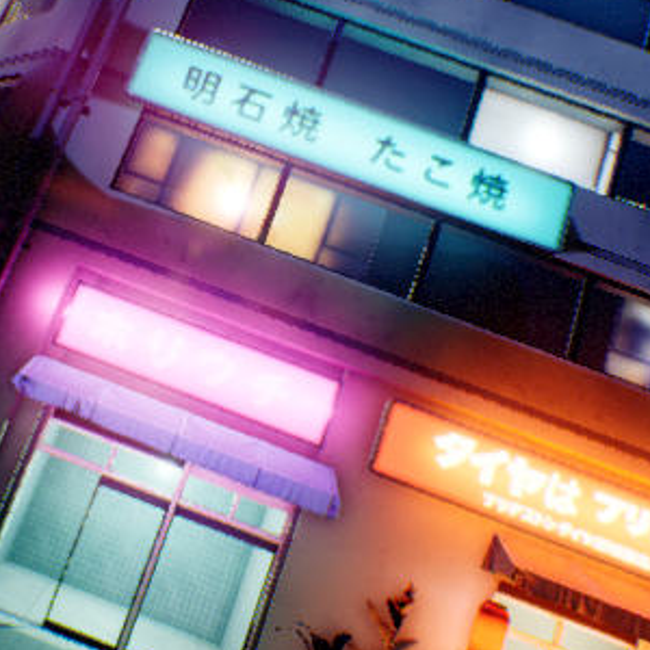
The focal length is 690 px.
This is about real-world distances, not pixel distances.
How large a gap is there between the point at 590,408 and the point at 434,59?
663cm

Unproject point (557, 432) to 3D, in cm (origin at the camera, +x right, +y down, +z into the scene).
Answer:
(356, 164, 1225)

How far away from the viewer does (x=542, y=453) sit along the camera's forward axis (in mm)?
12225

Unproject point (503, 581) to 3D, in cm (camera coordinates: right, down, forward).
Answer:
(266, 398, 1217)

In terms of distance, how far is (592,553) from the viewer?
12.2 meters

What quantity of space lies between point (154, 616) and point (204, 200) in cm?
804

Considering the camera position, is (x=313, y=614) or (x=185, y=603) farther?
(x=185, y=603)

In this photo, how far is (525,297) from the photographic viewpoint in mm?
13187

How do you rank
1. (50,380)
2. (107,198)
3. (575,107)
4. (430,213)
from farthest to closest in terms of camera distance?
1. (575,107)
2. (430,213)
3. (107,198)
4. (50,380)

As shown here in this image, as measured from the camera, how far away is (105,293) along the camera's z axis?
10.9 m

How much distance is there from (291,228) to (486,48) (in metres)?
4.84

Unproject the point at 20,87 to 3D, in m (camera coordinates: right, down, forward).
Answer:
(-5.43, -4.25, 11.31)

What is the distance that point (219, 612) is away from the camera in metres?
13.8

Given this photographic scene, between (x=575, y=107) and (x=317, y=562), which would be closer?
(x=317, y=562)

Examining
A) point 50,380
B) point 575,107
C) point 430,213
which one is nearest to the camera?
point 50,380

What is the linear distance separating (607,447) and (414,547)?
11.4ft

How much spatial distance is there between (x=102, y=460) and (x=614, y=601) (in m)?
8.90

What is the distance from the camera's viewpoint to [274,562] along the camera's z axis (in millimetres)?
11350

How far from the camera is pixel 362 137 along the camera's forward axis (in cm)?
1209

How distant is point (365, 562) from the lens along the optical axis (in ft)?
37.8

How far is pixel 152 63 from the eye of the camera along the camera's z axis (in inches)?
448

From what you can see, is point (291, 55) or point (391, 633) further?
point (291, 55)

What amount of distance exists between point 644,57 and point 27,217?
1141 cm
